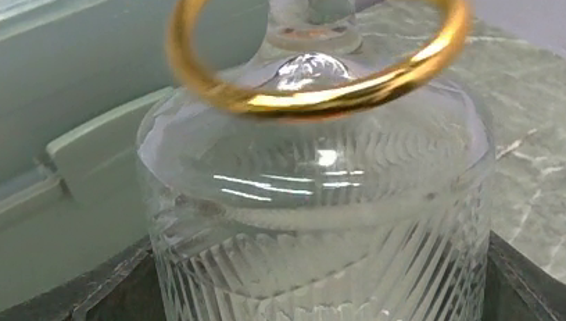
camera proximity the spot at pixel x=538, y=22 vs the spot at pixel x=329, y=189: the spot at pixel x=329, y=189
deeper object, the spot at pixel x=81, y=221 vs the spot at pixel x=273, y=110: the spot at pixel x=81, y=221
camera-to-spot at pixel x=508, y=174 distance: 49.8 centimetres
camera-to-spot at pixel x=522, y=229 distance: 45.4 centimetres
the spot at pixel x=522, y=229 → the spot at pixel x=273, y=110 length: 40.7 centimetres
